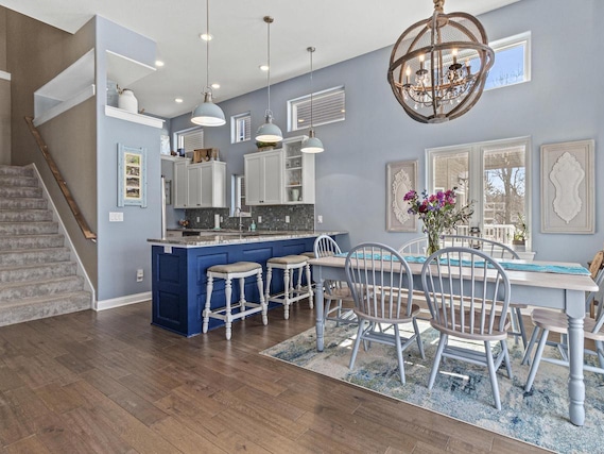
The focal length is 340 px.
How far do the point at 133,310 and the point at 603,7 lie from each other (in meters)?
6.31

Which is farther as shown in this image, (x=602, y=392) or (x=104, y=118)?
(x=104, y=118)

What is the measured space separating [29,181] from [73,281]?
8.14ft

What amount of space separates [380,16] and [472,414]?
4.41m

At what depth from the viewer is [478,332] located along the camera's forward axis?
6.81ft

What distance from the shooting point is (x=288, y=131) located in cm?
620

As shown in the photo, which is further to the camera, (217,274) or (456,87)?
(217,274)

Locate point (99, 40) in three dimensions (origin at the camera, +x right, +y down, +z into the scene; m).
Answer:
(-2.57, -2.35, 4.20)

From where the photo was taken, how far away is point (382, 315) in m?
2.41

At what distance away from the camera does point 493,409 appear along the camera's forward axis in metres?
2.03

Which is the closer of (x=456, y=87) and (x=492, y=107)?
(x=456, y=87)

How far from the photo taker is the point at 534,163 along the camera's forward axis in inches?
155

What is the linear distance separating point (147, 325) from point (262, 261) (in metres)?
1.46

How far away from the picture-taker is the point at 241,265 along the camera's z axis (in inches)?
136

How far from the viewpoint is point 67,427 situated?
1.84 m

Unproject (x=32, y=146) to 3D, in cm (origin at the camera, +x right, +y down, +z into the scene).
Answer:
(-471, -141, 579)

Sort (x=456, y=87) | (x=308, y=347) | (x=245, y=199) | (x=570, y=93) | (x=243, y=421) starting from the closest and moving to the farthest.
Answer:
1. (x=243, y=421)
2. (x=456, y=87)
3. (x=308, y=347)
4. (x=570, y=93)
5. (x=245, y=199)

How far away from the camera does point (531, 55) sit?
13.0 ft

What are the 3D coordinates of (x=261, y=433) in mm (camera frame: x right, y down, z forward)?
(-219, 1113, 1808)

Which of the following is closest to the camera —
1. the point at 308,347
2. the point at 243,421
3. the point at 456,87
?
the point at 243,421

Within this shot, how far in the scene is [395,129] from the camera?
16.3 ft

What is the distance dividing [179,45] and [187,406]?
16.1 feet

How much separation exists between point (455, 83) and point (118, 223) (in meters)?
4.18
